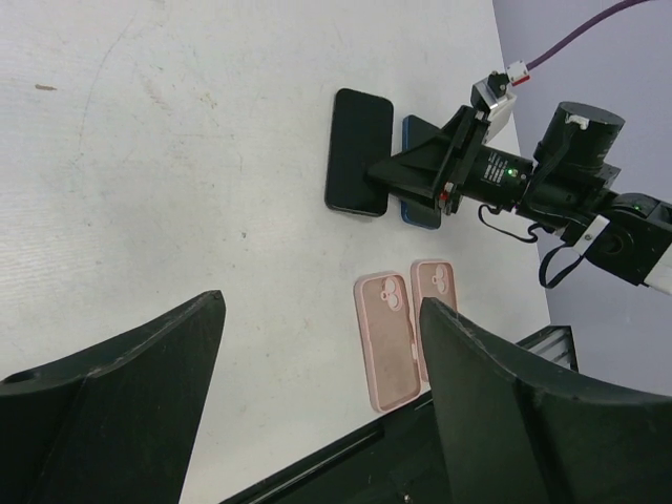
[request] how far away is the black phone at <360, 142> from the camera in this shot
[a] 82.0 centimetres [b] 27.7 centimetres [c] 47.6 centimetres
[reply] [c]
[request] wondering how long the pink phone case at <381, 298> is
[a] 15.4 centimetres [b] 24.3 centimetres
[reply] [a]
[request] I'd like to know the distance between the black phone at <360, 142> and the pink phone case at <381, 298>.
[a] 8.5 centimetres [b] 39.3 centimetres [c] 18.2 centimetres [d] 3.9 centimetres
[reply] [c]
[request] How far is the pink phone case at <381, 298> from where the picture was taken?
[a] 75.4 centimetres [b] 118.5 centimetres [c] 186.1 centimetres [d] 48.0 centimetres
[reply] [d]
